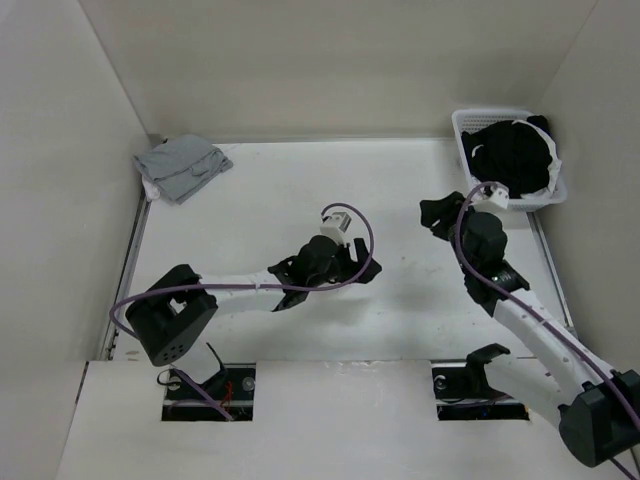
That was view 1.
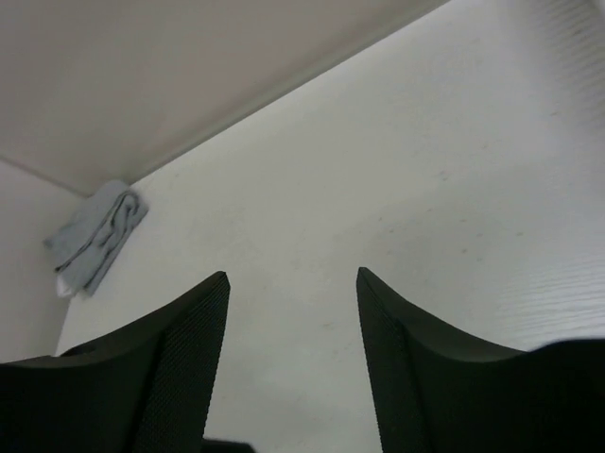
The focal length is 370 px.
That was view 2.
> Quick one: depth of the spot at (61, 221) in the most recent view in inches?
Its depth is about 33.7 inches.
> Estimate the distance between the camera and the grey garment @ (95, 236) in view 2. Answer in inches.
Around 28.5 inches.
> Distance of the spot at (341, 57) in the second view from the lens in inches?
About 21.2 inches from the camera.
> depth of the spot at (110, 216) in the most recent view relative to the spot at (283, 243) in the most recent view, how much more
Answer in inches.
9.8 inches, approximately.
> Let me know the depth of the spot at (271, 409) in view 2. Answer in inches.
Approximately 15.1 inches.
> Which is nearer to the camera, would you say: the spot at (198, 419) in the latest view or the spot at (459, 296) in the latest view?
The spot at (198, 419) in the latest view is closest.
